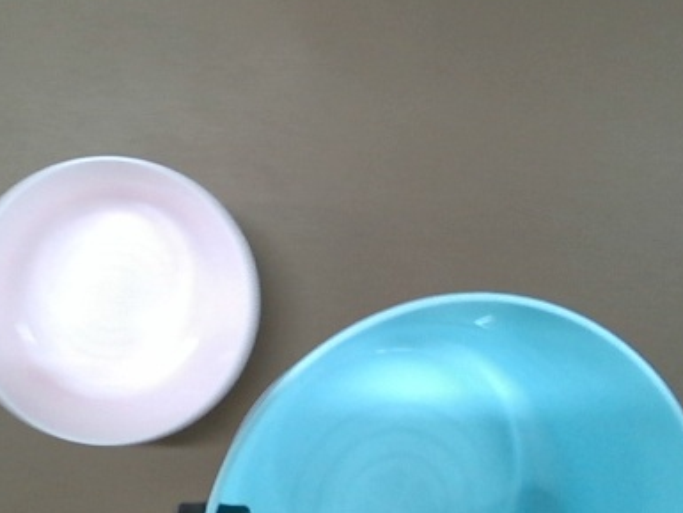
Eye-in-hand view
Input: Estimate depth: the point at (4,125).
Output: 33.1 cm
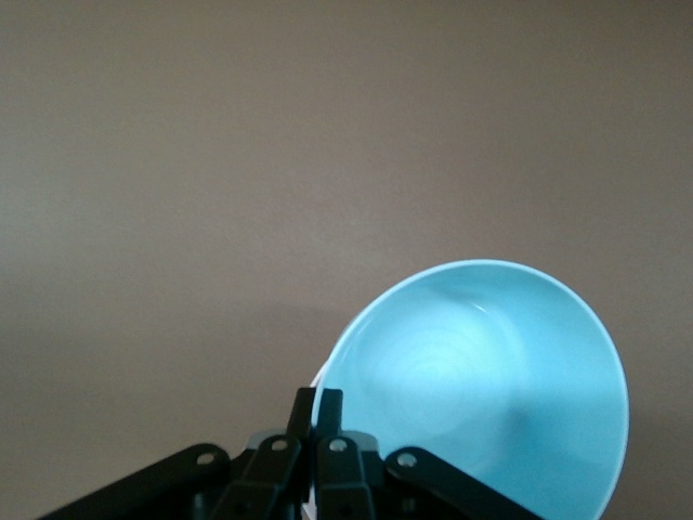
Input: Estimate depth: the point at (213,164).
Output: 30.8 cm
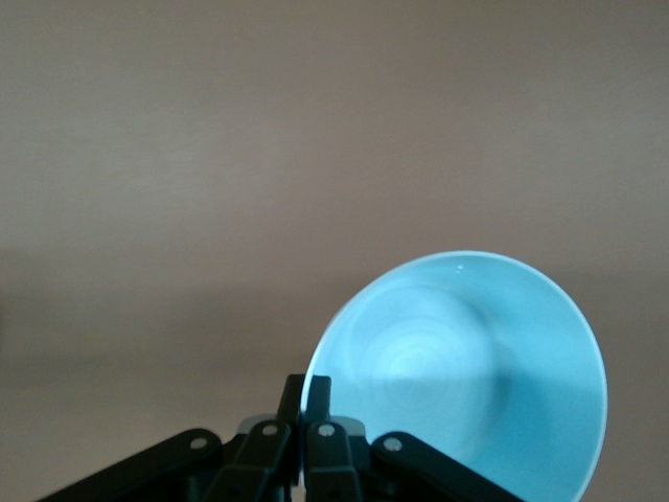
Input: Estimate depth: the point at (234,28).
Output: 31.7 cm
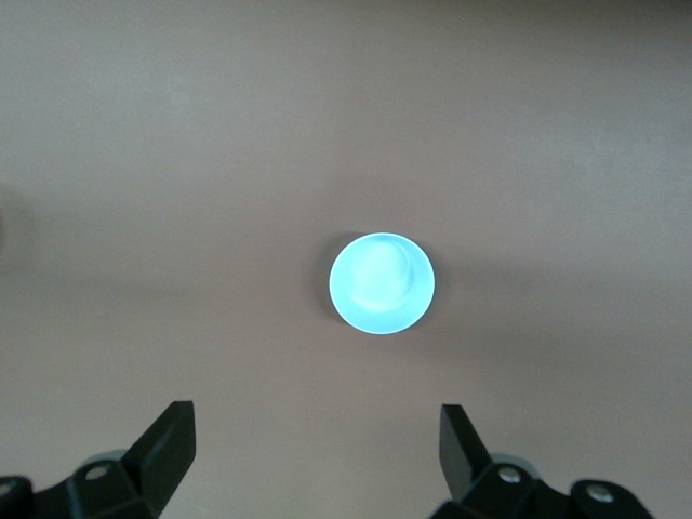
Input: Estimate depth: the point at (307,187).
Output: 49.9 cm
